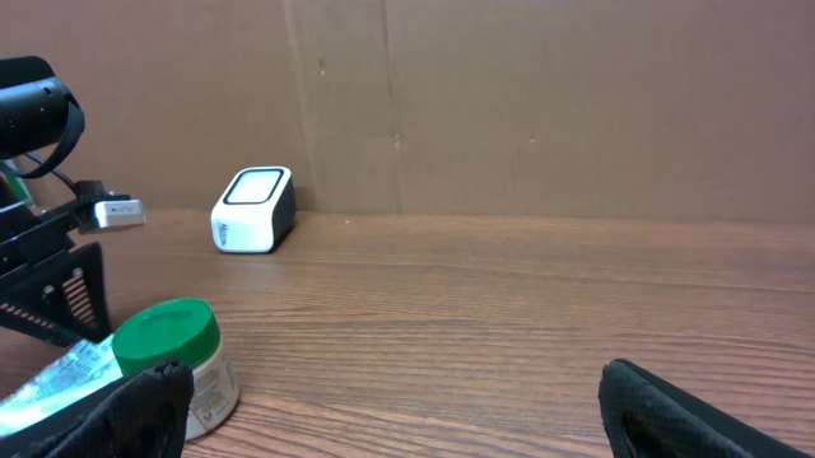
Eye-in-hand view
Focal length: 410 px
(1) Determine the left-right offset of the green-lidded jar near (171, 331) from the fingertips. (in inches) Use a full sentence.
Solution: Taken left-right from the claw, the green-lidded jar near (171, 331) is located 6.4 in to the left.
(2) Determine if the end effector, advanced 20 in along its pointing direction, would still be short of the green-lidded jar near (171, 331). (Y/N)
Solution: N.
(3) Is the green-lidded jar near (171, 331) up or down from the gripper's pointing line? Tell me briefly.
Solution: The gripper should go down.
